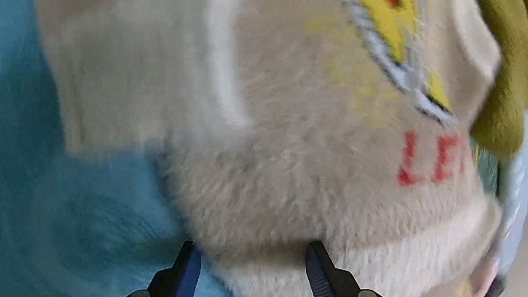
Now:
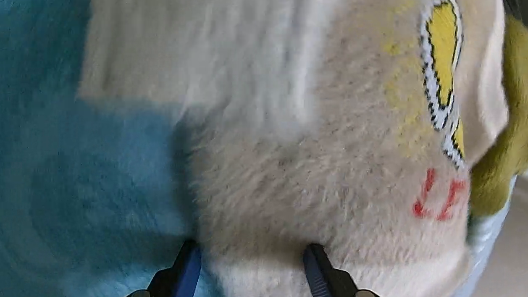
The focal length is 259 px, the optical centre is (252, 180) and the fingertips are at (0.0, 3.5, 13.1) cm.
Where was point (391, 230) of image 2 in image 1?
[382, 206]
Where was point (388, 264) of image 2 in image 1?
[394, 239]
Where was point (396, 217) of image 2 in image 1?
[382, 192]
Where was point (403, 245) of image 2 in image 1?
[404, 217]
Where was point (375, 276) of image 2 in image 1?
[384, 255]
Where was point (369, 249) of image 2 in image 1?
[367, 230]
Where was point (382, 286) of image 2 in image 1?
[396, 262]
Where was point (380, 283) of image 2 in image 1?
[393, 261]
